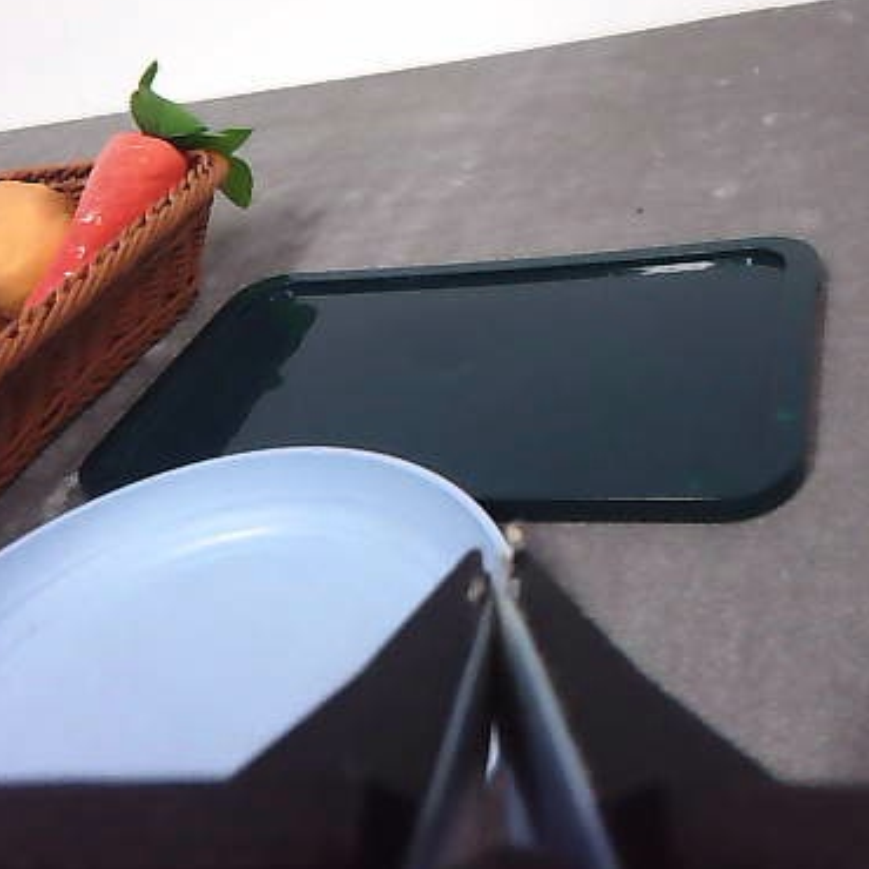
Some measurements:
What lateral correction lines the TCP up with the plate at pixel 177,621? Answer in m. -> 0.095 meters left.
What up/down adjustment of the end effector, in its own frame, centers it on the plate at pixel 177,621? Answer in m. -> The gripper's vertical error to the plate at pixel 177,621, expressed in its own frame, is 0.110 meters down.
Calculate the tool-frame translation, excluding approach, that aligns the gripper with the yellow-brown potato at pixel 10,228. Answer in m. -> The gripper should go 0.221 meters left and 0.042 meters down.
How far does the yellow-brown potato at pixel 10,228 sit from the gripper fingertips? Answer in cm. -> 43.4 centimeters away.
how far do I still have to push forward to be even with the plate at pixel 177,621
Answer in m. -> 0.162 meters.
